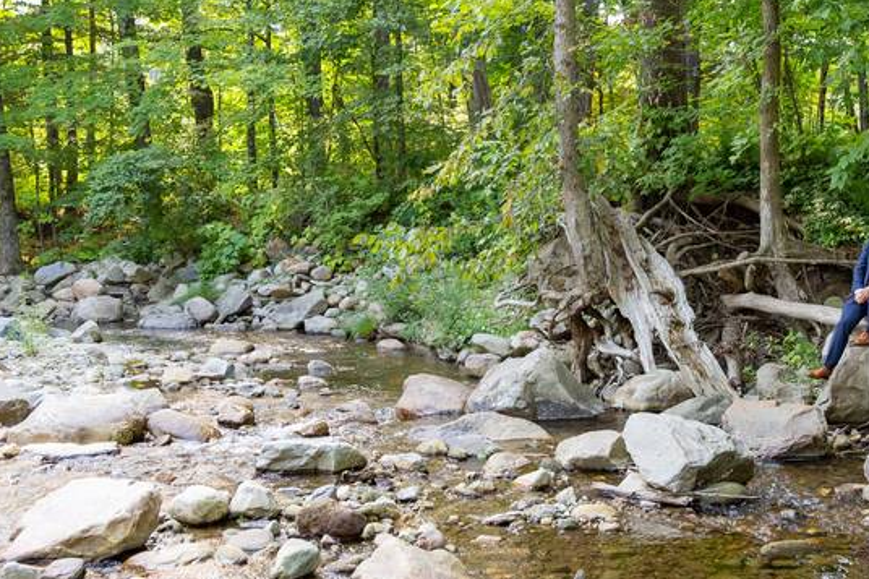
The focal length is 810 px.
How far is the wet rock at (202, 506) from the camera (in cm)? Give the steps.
Edge pixels: (166, 506), (230, 506)
True size ≈ 37.7 cm
Size in the image = 230 − 166 = 64 px
Depth = focal length × true size ÷ size in the image = 810 × 37.7 ÷ 64 = 477.1 cm
